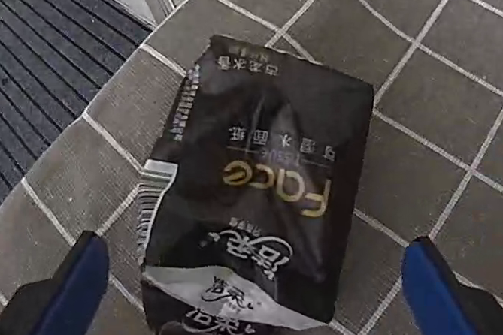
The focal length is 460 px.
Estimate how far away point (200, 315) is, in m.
0.128
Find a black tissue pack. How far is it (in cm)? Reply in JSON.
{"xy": [263, 176], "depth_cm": 11.7}
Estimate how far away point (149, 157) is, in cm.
12.9
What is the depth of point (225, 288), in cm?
11.7
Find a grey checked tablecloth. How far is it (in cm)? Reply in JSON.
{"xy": [481, 40], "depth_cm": 15.7}
